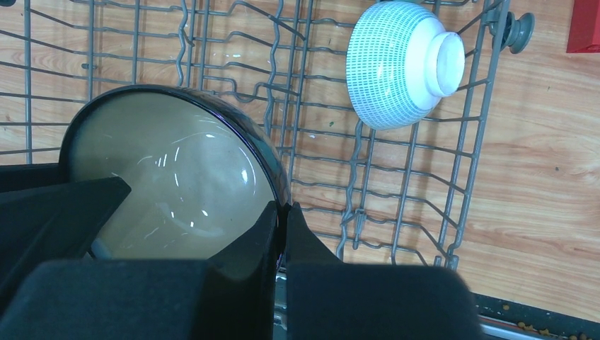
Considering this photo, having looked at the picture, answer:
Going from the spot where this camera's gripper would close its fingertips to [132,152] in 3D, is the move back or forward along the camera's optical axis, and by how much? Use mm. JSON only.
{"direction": "forward", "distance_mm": 21}

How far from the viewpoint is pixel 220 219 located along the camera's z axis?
0.19 metres

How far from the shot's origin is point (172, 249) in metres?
0.18

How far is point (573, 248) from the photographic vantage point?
316 mm

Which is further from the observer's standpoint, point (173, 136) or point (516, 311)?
point (516, 311)

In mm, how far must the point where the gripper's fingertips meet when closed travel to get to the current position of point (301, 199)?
206

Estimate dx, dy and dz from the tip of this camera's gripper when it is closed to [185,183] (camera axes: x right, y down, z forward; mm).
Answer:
(-63, -10, 37)

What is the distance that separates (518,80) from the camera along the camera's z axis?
11.98 inches

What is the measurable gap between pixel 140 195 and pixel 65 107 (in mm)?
303

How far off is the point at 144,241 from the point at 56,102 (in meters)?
0.33

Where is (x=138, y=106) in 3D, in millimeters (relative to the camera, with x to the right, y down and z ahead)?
(-77, -30, 147)

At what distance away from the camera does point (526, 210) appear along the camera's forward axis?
319 mm

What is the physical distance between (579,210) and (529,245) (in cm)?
5.9

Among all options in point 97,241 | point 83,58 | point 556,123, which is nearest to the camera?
point 97,241

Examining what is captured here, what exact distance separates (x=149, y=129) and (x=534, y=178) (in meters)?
0.36

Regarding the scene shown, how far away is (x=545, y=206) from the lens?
0.32 m

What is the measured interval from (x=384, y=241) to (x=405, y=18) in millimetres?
229

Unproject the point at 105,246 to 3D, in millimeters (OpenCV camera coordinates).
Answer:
(-109, 44, 171)

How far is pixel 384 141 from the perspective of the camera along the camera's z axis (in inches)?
12.88

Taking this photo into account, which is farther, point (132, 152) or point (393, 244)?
point (393, 244)

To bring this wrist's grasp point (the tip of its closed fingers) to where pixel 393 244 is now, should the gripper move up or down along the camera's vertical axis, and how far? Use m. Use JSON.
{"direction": "down", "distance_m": 0.065}

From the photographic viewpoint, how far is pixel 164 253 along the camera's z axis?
0.597 feet

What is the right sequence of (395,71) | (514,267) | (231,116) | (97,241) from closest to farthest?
(231,116) < (97,241) < (395,71) < (514,267)

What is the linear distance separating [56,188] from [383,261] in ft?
1.02

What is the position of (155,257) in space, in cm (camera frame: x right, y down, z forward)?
(-8.6, 5.4, 18.4)

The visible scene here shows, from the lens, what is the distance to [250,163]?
0.581 ft

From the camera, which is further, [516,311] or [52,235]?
[516,311]
